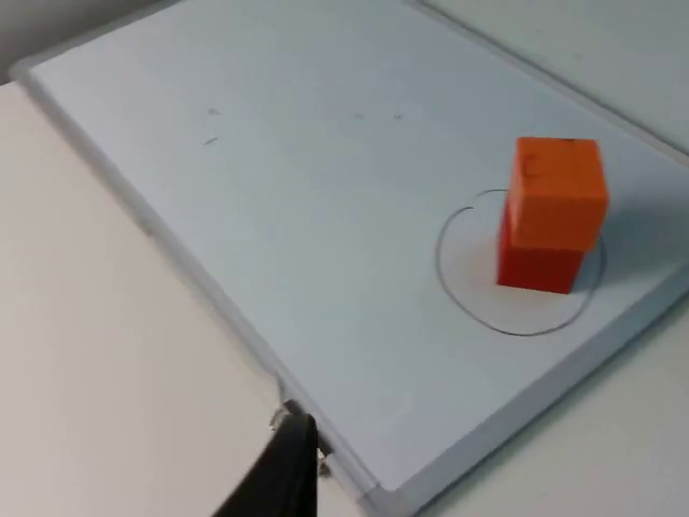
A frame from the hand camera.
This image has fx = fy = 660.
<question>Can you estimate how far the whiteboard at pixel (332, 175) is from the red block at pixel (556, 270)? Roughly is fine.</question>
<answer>207 millimeters</answer>
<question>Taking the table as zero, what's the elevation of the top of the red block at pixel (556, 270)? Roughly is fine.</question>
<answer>50 millimeters</answer>
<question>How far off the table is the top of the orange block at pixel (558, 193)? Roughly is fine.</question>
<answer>109 millimeters</answer>
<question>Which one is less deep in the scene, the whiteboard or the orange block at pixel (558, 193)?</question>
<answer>The orange block</answer>
